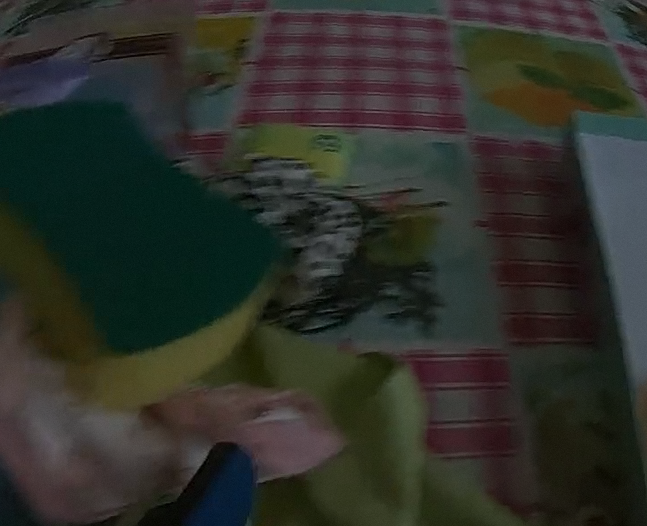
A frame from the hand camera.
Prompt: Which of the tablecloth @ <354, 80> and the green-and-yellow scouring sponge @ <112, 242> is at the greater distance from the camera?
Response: the tablecloth

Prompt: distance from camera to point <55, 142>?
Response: 0.145 m

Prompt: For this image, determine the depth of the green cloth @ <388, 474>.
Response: 0.158 m

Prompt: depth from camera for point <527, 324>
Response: 0.206 m

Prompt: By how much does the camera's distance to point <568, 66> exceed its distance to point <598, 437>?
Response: 0.138 m

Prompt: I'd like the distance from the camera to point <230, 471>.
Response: 0.099 m

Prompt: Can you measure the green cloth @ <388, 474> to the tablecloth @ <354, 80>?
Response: 0.221 m

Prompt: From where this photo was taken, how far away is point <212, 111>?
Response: 0.290 m

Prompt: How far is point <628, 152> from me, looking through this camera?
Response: 0.245 m

